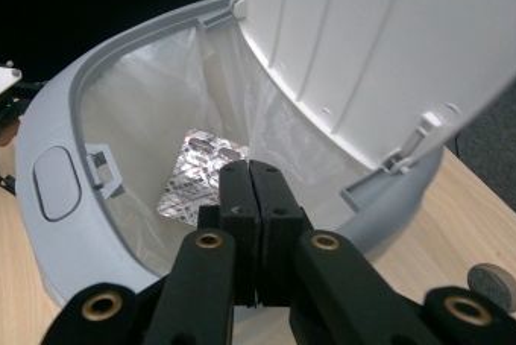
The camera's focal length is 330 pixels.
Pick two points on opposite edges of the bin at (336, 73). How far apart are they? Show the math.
Actual span ≈ 20.4 cm
Opposite edges: (17, 164), (504, 87)
Span in the image = √((504 - 17)² + (164 - 87)²) = 493 px
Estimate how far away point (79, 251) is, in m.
0.14
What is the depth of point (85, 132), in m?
0.19
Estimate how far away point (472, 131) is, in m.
1.16
